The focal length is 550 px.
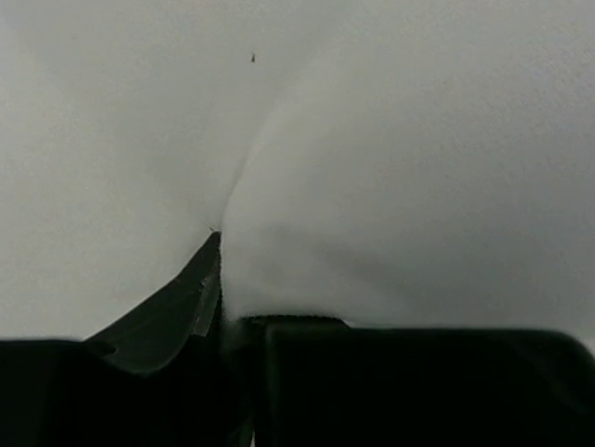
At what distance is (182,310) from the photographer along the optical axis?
3.64 inches

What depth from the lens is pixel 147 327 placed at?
8.4 cm

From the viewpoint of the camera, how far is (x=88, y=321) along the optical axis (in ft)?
0.639

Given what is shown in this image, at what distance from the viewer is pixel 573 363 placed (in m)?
0.035

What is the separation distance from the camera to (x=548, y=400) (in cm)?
3.3

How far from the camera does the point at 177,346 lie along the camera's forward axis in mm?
75

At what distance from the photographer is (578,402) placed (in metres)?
0.033

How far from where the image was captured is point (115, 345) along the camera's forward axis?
0.076m

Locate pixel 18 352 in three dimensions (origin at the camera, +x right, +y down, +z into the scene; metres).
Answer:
(-0.017, 0.008, 0.033)

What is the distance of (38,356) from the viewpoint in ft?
0.115
